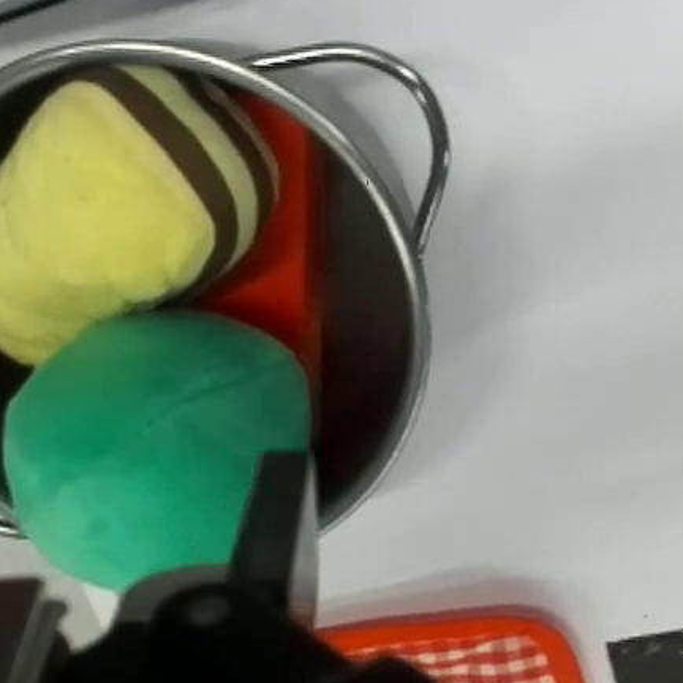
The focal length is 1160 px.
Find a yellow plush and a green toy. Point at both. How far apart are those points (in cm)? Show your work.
Yellow plush: pixel (75, 228), depth ≈ 23.4 cm
Green toy: pixel (136, 432), depth ≈ 22.9 cm
Gap across the image ≈ 4.3 cm
Depth gap = 23.4 − 22.9 = 0.5 cm
Total distance = √(gap across the image² + depth gap²) = √(4.3² + 0.5²) = 4.3 cm
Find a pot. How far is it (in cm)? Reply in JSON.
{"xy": [377, 345], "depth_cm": 27.3}
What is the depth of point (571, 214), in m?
0.29
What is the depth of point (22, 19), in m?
0.28
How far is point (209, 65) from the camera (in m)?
0.23
